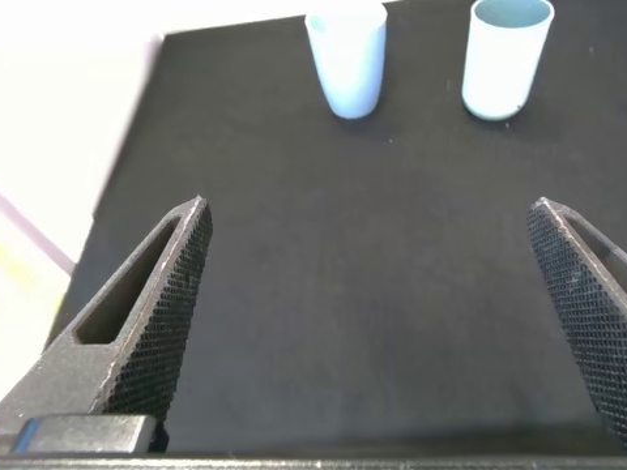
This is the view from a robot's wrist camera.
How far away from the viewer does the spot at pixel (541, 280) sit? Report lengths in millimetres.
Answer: About 318 millimetres.
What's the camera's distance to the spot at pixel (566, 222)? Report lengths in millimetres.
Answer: About 104 millimetres.
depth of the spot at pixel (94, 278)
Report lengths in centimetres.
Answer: About 39.5 centimetres.
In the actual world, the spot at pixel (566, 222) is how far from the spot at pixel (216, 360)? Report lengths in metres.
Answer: About 0.279 metres.
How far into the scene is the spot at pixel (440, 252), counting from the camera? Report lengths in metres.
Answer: About 0.348 metres.
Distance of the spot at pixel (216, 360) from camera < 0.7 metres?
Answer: Yes.
